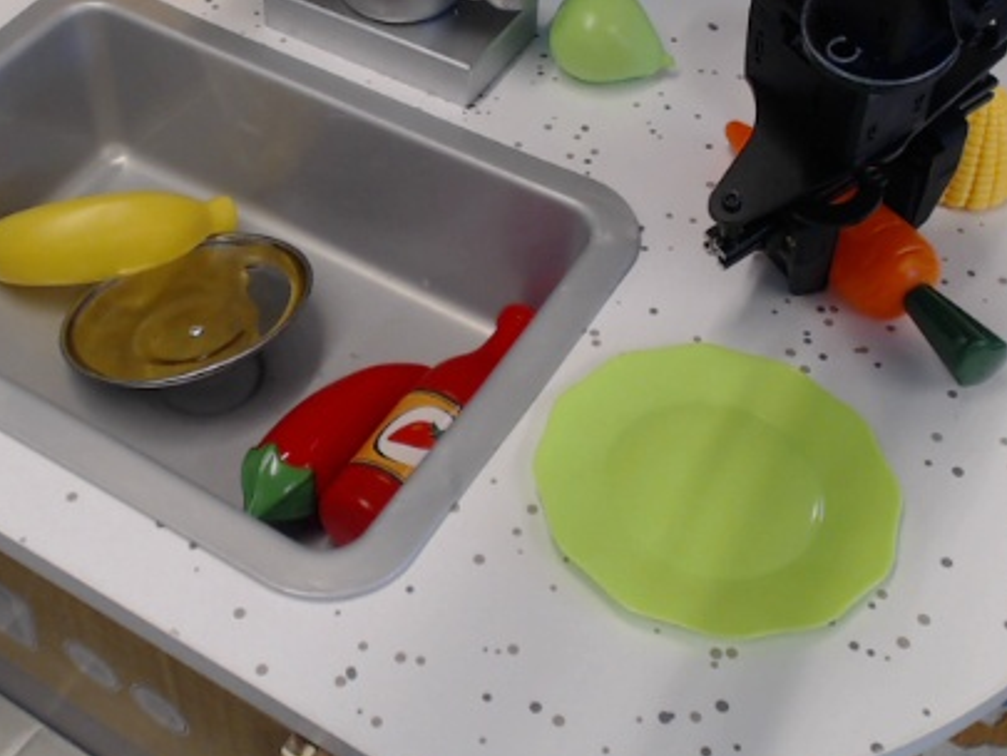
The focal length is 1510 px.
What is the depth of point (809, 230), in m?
0.429
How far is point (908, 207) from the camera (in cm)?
47.3
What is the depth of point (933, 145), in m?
0.441
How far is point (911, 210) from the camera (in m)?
0.472
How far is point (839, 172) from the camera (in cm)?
41.9
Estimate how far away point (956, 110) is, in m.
0.441
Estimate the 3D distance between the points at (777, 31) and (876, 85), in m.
0.040
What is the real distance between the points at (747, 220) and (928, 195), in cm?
8.0
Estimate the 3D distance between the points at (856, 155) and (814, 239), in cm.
3.1
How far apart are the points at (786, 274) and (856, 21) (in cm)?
9.3
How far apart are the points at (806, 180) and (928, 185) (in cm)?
5.8
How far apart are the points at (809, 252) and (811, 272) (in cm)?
1.7
